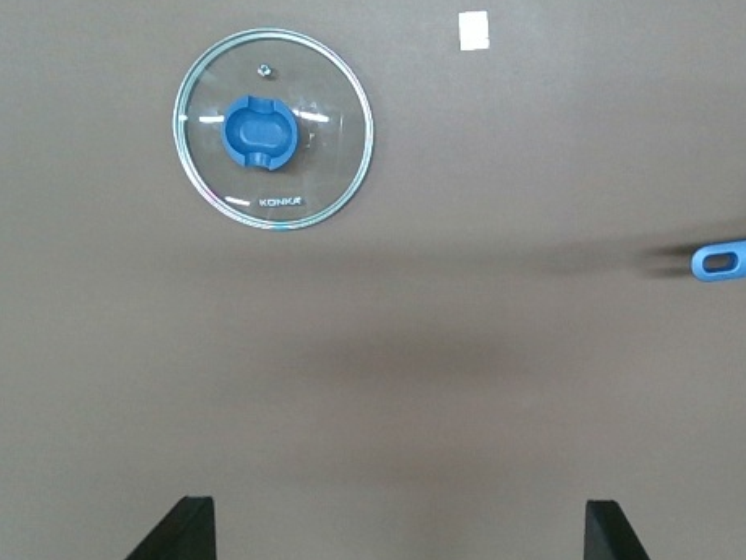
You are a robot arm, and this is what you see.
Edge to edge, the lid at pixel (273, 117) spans 17.4 cm.
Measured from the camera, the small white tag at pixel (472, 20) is 53.5 cm away.
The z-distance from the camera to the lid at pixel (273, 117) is 50.7 cm.
